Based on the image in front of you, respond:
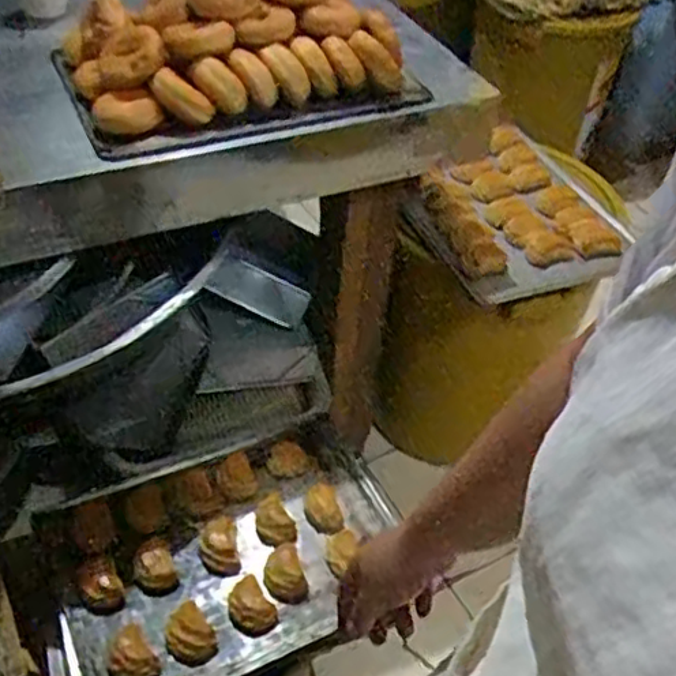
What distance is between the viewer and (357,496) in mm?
1143

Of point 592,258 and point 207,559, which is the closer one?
point 207,559

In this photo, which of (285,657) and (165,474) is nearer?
(285,657)

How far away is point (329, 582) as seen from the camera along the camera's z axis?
1.032 meters

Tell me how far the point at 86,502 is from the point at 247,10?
0.699 metres

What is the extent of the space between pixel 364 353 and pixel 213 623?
1.545ft

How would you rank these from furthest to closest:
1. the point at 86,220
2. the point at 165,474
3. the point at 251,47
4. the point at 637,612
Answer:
the point at 165,474 → the point at 251,47 → the point at 86,220 → the point at 637,612

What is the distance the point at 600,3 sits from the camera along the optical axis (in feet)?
6.380

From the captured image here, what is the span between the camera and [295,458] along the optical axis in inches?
47.09

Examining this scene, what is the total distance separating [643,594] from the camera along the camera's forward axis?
219 mm

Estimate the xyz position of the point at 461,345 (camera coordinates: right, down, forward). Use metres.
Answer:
(0.206, 0.012, 1.321)

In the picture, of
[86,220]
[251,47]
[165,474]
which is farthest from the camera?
[165,474]

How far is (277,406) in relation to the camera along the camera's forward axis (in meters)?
1.386

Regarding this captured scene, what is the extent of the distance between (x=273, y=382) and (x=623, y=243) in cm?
62.0

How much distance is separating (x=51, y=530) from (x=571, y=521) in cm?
93.1

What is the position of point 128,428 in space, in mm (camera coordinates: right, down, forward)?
(-330, 143, 1245)

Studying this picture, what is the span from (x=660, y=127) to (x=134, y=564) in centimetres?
200.0

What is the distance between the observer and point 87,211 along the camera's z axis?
2.985 feet

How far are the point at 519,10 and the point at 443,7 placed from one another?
21.3 cm

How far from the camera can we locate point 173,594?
1030mm

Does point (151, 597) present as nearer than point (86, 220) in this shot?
No

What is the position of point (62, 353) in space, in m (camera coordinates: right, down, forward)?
(-0.384, 0.022, 1.091)

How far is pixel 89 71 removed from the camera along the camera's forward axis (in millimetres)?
984
